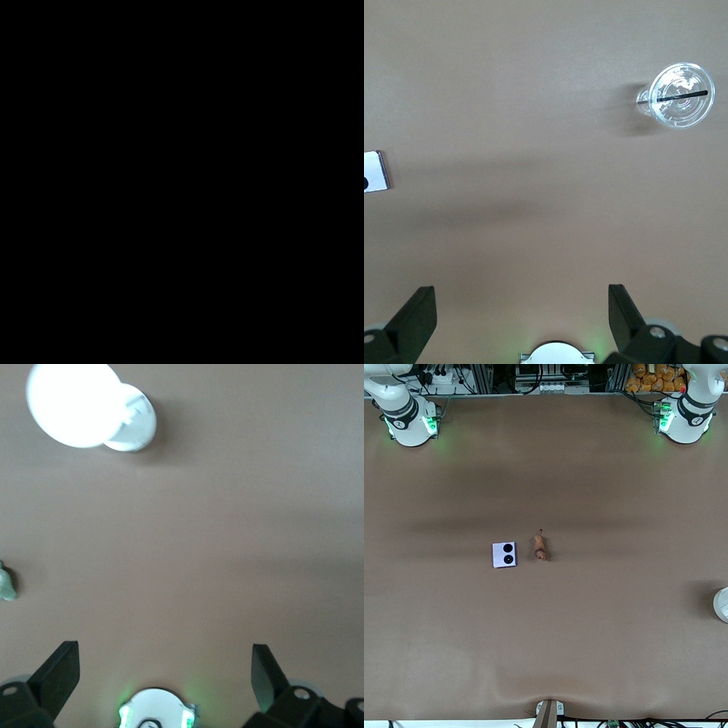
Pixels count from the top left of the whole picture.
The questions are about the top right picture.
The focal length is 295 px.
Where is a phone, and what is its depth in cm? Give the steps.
Position in the image: (367, 173)
Edge pixels: (364, 152), (371, 191)
Size in the image = sqrt((371 - 364)^2 + (191 - 152)^2) = 40 px
Real size: about 8.4 cm
Depth = focal length * real size / size in the image = 295 * 8.4 / 40 = 62.0 cm
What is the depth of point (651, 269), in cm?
66.0
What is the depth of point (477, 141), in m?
0.612
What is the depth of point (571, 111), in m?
0.589
